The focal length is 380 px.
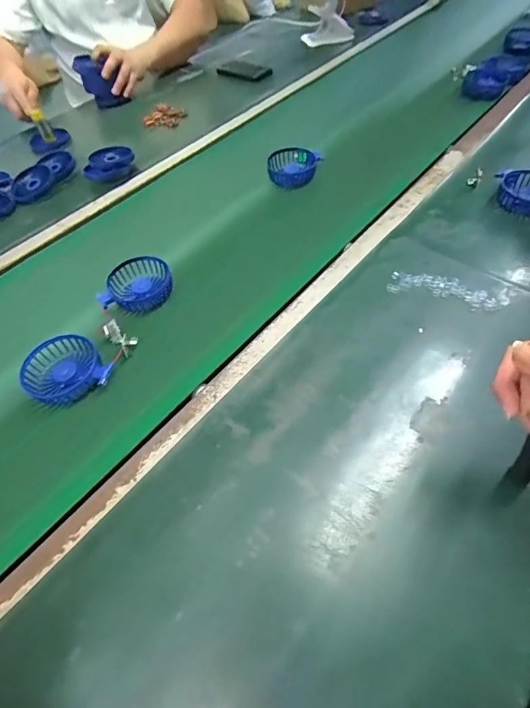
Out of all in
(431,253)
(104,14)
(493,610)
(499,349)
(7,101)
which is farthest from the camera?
(104,14)

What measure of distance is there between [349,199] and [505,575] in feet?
3.873

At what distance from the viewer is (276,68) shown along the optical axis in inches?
45.84

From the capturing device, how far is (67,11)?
95.3 cm

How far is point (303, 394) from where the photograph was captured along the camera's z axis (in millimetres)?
433

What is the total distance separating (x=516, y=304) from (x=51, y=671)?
2.017ft

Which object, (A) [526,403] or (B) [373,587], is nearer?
(A) [526,403]

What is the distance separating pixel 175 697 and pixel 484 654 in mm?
245

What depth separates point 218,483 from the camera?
37.9cm

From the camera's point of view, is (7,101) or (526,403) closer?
(526,403)

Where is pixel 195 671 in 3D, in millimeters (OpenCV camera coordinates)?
(-56, 254, 306)

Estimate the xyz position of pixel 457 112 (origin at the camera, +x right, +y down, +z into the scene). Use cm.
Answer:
(44.2, -55.4, 87.6)

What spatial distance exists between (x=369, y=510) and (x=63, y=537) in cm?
29.3

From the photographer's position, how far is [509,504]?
35.2 centimetres

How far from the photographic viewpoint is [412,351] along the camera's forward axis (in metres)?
0.462

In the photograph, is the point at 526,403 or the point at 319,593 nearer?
the point at 526,403

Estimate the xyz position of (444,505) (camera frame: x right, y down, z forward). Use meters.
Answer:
(0.169, 0.143, 0.359)

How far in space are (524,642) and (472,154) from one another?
729 mm

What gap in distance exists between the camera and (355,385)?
17.21 inches

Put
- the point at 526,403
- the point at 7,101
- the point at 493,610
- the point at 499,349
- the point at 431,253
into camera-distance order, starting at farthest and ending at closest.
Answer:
the point at 7,101, the point at 431,253, the point at 499,349, the point at 493,610, the point at 526,403

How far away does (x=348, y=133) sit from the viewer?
107.6 cm

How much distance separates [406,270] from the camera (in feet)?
1.725

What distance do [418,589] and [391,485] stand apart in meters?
0.087
